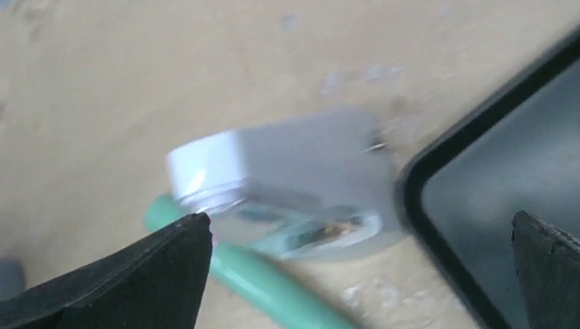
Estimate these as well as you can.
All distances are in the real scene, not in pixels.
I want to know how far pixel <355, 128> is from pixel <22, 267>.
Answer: 38.2cm
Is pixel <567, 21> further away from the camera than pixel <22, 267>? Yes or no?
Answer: no
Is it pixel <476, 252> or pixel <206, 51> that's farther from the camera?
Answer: pixel <206, 51>
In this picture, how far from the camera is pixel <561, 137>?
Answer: 35.9cm
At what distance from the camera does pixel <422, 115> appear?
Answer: 40.3cm
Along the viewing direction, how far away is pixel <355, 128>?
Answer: 36.3cm
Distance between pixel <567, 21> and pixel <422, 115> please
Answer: 12.8cm
